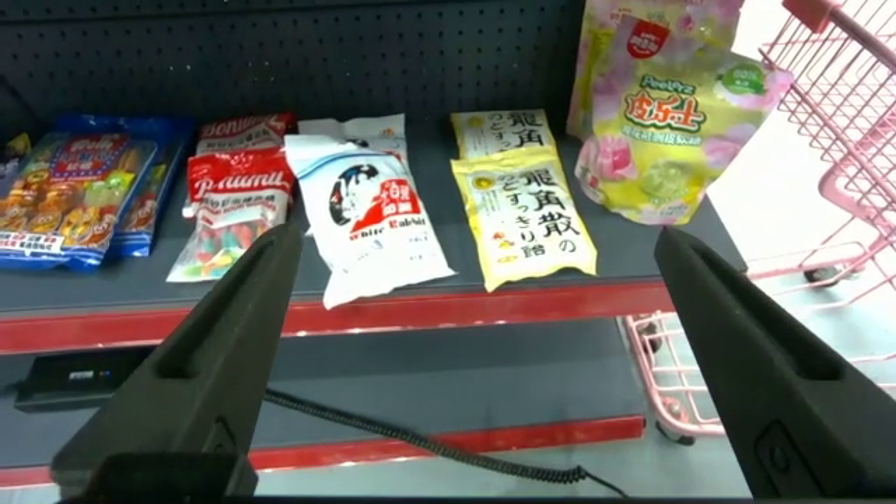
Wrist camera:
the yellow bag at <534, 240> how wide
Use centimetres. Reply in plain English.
To fit around the yellow bag at <534, 240>, the fingers should spread 12.0 cm.

